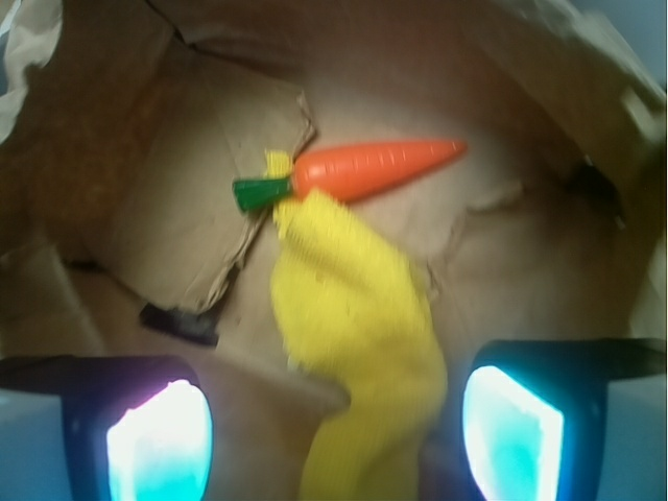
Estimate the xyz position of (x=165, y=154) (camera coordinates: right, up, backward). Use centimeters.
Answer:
(-9.5, 6.2, -21.1)

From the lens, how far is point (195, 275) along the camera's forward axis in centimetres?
20.1

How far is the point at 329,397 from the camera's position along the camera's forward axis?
0.619ft

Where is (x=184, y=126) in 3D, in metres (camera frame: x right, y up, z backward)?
(-0.083, 0.080, -0.210)

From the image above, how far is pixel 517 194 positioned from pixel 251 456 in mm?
212

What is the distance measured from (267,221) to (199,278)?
0.166 feet

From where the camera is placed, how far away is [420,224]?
7.79 inches

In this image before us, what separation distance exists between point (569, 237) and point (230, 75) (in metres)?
0.218

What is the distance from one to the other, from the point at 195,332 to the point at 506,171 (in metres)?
0.200

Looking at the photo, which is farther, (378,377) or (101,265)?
(101,265)

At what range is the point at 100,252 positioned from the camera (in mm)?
208

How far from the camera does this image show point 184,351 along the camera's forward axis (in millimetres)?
199

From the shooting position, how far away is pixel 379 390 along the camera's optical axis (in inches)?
5.97

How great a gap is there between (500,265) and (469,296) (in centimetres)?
2.5

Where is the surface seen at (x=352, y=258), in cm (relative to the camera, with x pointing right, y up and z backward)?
(1.5, -0.1, -14.7)

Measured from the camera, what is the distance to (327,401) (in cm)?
18.9

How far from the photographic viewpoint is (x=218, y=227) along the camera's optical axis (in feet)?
0.671

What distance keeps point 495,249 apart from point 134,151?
0.719ft

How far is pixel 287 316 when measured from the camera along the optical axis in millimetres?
166

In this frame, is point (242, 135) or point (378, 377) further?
point (242, 135)
